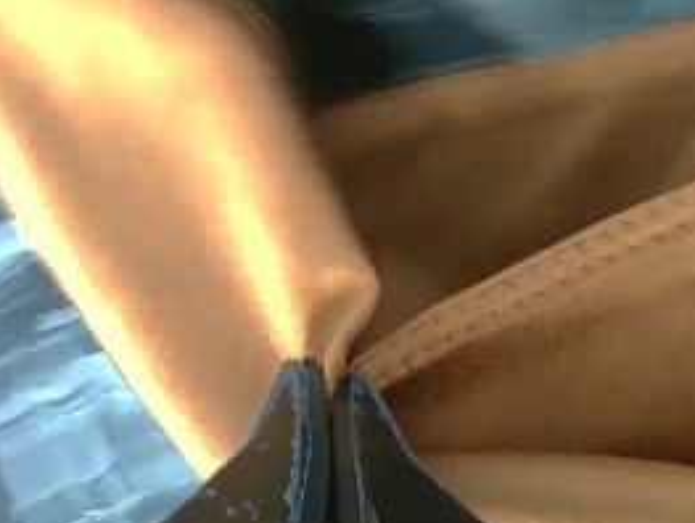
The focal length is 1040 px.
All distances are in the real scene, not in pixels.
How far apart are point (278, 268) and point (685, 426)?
2.62 inches

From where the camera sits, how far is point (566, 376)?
0.159 metres

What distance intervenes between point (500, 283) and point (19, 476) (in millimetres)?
179

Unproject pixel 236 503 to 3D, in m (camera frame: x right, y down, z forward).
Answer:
(-0.010, 0.022, 0.094)

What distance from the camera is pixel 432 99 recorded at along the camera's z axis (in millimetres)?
178

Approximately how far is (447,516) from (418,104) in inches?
3.96

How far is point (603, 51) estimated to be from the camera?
6.59 inches

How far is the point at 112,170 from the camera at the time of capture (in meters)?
0.168

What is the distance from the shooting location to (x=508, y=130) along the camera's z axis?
6.79 inches

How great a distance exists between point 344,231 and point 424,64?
0.041 meters

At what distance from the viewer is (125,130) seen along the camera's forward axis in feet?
0.544

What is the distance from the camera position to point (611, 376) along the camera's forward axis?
0.518 ft

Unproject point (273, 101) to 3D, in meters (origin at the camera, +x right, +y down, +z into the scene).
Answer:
(-0.011, -0.025, 0.160)

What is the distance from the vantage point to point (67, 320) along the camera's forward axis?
0.812ft

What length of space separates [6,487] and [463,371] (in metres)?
0.176

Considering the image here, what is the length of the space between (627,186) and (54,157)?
0.306ft

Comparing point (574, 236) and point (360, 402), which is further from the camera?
point (574, 236)

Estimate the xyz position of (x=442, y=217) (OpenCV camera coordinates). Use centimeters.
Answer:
(1.6, -0.7, 17.2)

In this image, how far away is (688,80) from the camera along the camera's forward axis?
16.1 centimetres

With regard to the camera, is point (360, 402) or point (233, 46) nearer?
point (360, 402)
